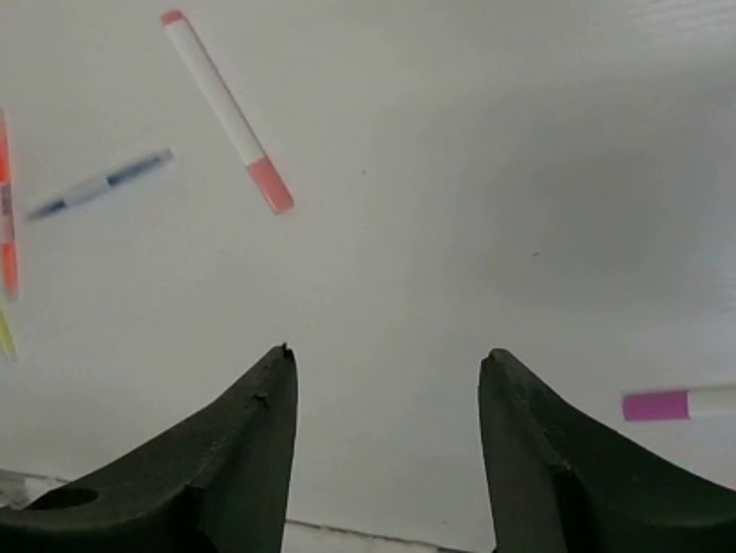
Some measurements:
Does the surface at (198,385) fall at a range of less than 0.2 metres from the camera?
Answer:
No.
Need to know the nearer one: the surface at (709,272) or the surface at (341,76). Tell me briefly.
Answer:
Going with the surface at (709,272).
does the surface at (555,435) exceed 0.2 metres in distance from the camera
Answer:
No.
